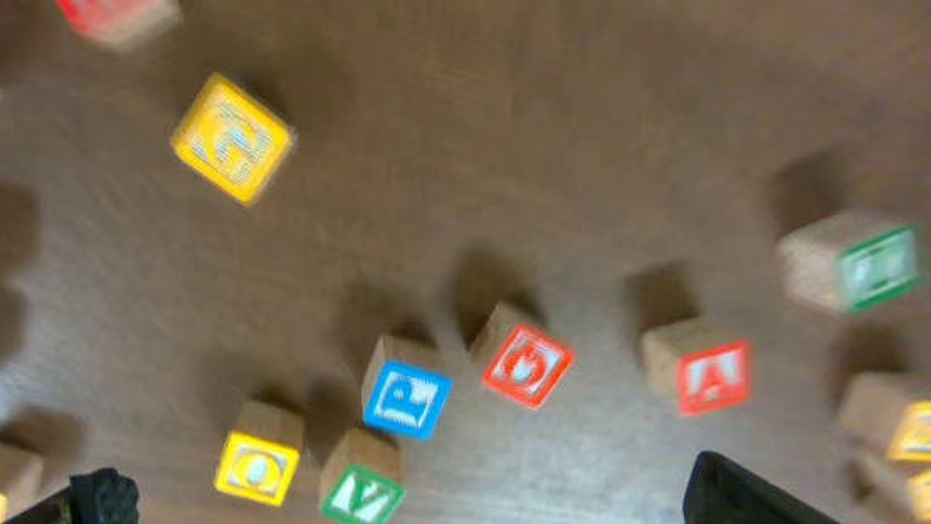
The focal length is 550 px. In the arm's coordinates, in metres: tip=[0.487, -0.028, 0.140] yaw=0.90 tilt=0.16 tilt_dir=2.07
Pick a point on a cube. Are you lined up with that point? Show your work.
Cube: pixel (234, 140)
Where the gripper would land: (370, 271)
Gap right in the image ≈ -0.050 m
Gap up in the image ≈ 0.056 m
Image right, in the arm's axes = (cos(yaw), sin(yaw)) = (cos(0.90), sin(0.90)) = (0.622, 0.783)
Image up, in the arm's axes = (-sin(yaw), cos(yaw)) = (-0.783, 0.622)
Move = gap right × image right + gap up × image up = -0.050 × (0.622, 0.783) + 0.056 × (-0.783, 0.622) = (-0.075, -0.004) m
Goal = tip + move = (0.487, -0.028) + (-0.075, -0.004) = (0.412, -0.032) m
Length of the move = √((-0.075)² + (-0.004)²) = 0.075 m
Lined up (within 0.02 m)? 0.075 ≥ 0.02, so no
